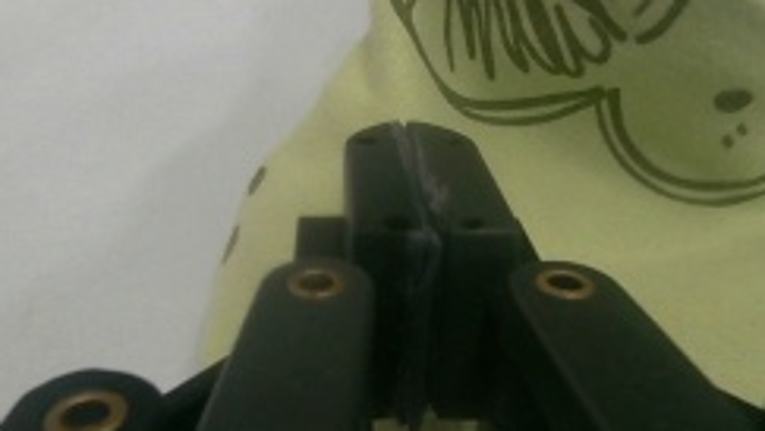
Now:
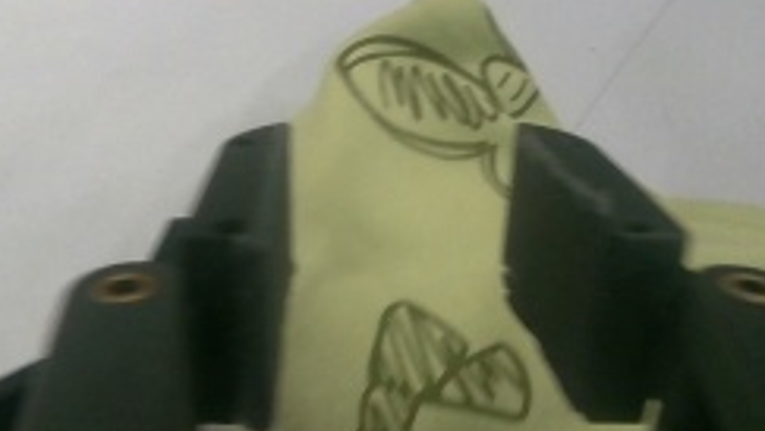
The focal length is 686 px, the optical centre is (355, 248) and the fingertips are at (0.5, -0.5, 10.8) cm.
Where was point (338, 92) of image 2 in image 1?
[404, 50]
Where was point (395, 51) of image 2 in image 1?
out of view
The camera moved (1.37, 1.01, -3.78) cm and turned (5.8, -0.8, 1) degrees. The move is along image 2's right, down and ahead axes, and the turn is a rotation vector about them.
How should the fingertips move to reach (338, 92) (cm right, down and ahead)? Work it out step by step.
In image 1: (404, 50)
Lens distortion: small
Without the rotation = (404, 50) rotated by (-5.8, 0.8, -1) degrees = (410, 122)
Disparity in x = 410 − 338 = 72 px
Pixels from centre = 410 − 355 = 55 px
Depth = (focal length × move right − pixels from centre × move ahead) / disparity = (686 × 1.37 − 55 × (-3.78)) / 72 = (939.82 − (-207.9)) / 72 = 1147.72 / 72 = 15.9 cm
Right of the camera = (x − centre x) × depth / focal length = (338 − 355) × 15.9 / 686 = -0.4 cm
Down from the camera = (y − centre y) × depth / focal length = (92 − 248) × 15.9 / 686 = -3.6 cm
From the fingertips = (right, down, depth) − fingertips = (-0.4, -3.6, 15.9) − (0.5, -0.5, 10.8) = (-0.9, -3.1, 5.1) cm
Between the fingers? no
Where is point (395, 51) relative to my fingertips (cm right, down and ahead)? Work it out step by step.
In image 1: out of view, so can't triangulate
Estimated depth ≈ 17.2 cm
Right of the camera = (x − centre x) × depth / focal length = (395 − 355) × 17.2 / 686 = 1.0 cm
Down from the camera = (y − centre y) × depth / focal length = (51 − 248) × 17.2 / 686 = -4.9 cm
From the fingertips = (right, down, depth) − fingertips = (1.0, -4.9, 17.2) − (0.5, -0.5, 10.8) = (0.5, -4.4, 6.4) cm
Between the fingers? no
